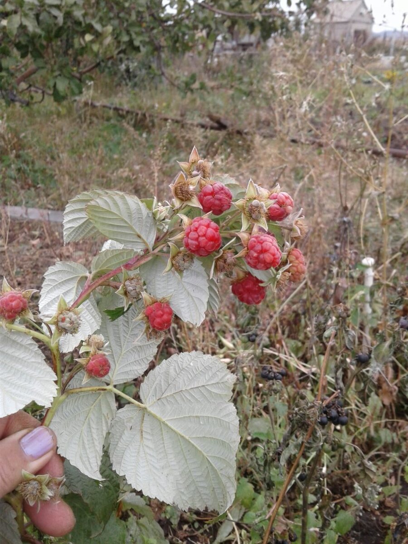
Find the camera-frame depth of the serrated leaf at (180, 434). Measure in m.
0.345 metres from the camera.
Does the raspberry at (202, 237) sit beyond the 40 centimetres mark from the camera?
no
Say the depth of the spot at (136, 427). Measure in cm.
The spot at (136, 427) sits about 35.1 centimetres away.
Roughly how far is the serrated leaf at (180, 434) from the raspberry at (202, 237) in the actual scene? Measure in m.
Close to 0.104 metres.
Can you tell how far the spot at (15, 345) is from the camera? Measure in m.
Approximately 0.315 metres.
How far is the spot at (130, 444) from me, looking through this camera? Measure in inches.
Somewhere near 13.5 inches.
